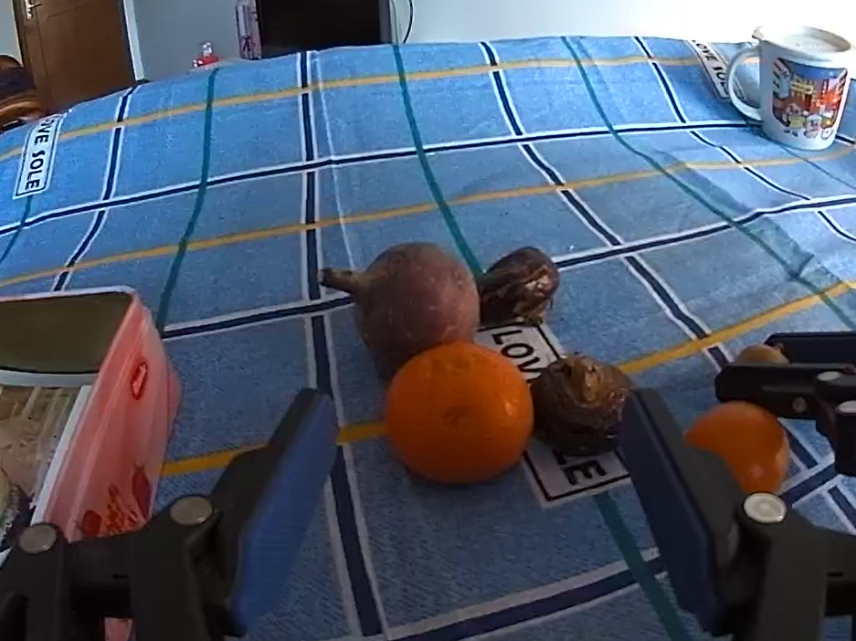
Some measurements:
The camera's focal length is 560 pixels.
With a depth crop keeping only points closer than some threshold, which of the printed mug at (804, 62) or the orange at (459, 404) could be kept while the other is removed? The orange.
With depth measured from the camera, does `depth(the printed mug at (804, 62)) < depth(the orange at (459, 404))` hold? No.
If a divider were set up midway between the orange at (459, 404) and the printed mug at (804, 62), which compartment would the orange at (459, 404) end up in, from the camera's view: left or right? Left.
